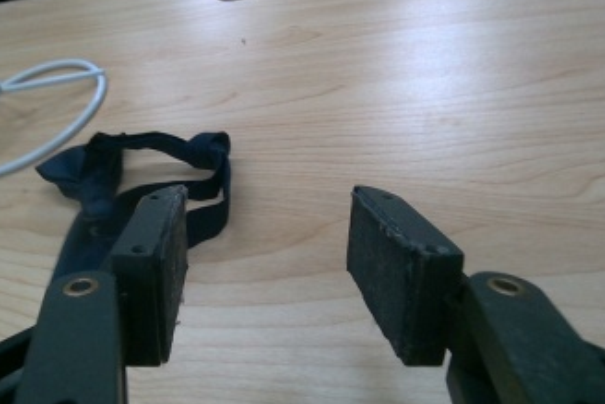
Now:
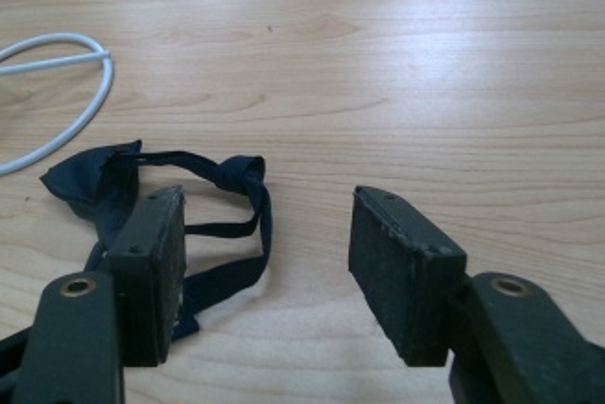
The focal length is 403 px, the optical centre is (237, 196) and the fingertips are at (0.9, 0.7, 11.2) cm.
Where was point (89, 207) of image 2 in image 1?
[74, 185]
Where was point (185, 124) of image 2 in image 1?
[165, 120]
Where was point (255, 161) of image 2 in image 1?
[218, 136]
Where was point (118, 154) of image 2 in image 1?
[100, 135]
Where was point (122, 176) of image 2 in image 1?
[105, 157]
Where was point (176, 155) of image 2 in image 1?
[150, 136]
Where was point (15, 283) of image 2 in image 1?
[9, 258]
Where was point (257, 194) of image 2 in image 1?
[218, 159]
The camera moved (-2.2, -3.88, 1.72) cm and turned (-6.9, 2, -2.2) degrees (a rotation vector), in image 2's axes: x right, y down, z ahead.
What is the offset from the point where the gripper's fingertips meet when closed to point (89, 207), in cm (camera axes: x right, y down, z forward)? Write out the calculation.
Same point in image 1: (74, 185)
Lens distortion: small
Without the rotation = (74, 185) rotated by (6.9, -2, 2.2) degrees = (57, 129)
Disparity in y = 129 - 207 = -78 px
Pixels from centre = 129 - 196 = -67 px
Depth = (focal length · move down - pixels from centre · move ahead) / disparity = (403 · (-3.88) - (-67) · 1.72) / (-78) = (-1563.64 - (-115.24)) / (-78) = -1448.4 / (-78) = 18.6 cm
Right of the camera = (x - centre x) · depth / focal length = (89 - 237) · 18.6 / 403 = -6.8 cm
Down from the camera = (y - centre y) · depth / focal length = (207 - 196) · 18.6 / 403 = 0.5 cm
From the fingertips = (right, down, depth) - fingertips = (-6.8, 0.5, 18.6) - (0.9, 0.7, 11.2) = (-7.7, -0.2, 7.4) cm
If I closed now, would that point be between the fingertips? no
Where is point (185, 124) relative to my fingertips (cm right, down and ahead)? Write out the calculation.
Same point in image 1: (165, 120)
Lens distortion: small
Without the rotation = (165, 120) rotated by (6.9, -2, 2.2) degrees = (152, 64)
Disparity in y = 64 - 124 = -60 px
Pixels from centre = 64 - 196 = -132 px
Depth = (focal length · move down - pixels from centre · move ahead) / disparity = (403 · (-3.88) - (-132) · 1.72) / (-60) = (-1563.64 - (-227.04)) / (-60) = -1336.6 / (-60) = 22.3 cm
Right of the camera = (x - centre x) · depth / focal length = (185 - 237) · 22.3 / 403 = -2.9 cm
Down from the camera = (y - centre y) · depth / focal length = (124 - 196) · 22.3 / 403 = -4.0 cm
From the fingertips = (right, down, depth) - fingertips = (-2.9, -4.0, 22.3) - (0.9, 0.7, 11.2) = (-3.8, -4.7, 11.1) cm
If I closed now, would that point be between the fingertips? no
